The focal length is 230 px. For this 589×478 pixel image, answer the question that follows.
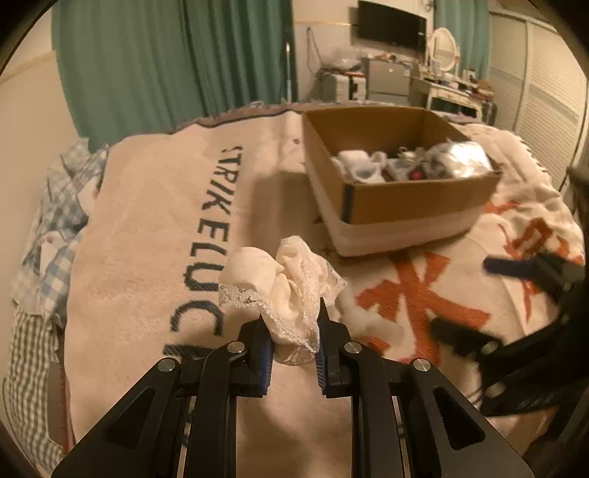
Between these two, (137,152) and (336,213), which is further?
(137,152)

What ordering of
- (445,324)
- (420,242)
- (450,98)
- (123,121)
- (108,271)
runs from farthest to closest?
(450,98), (123,121), (420,242), (445,324), (108,271)

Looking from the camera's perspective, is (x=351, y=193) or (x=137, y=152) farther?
(x=137, y=152)

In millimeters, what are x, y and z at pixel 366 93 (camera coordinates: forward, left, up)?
(1438, -593, 1223)

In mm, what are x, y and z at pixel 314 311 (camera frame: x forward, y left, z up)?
(95, -10, -28)

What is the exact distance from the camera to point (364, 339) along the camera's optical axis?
0.624 ft

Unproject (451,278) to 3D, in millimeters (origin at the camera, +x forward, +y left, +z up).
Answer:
(212, -184, -36)

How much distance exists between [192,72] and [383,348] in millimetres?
2234

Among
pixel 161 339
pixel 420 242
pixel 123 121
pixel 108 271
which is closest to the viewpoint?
pixel 161 339

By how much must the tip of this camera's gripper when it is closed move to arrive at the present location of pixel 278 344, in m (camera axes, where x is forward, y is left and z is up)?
(-0.043, 0.005, -0.005)

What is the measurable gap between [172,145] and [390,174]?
1.272 ft

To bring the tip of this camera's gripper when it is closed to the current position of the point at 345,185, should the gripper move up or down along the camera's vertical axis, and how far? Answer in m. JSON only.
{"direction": "up", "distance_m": 0.081}

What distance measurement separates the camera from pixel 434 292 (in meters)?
0.21

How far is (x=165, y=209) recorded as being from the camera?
0.25 metres

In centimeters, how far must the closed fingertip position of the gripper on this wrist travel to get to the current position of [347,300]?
10.6

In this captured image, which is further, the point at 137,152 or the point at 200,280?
the point at 137,152

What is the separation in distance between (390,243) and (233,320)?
0.545 ft

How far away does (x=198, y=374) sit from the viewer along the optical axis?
64mm

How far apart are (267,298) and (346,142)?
297 mm

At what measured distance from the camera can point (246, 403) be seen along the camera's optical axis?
0.15 meters

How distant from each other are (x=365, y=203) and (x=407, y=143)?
24.7 centimetres

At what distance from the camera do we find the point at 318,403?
146 millimetres

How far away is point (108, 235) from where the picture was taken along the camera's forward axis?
179mm

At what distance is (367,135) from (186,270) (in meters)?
0.31

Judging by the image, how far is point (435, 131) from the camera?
0.899ft

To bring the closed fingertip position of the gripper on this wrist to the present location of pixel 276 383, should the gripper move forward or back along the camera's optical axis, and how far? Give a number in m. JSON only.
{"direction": "forward", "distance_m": 0.025}

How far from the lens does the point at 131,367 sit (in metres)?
0.11
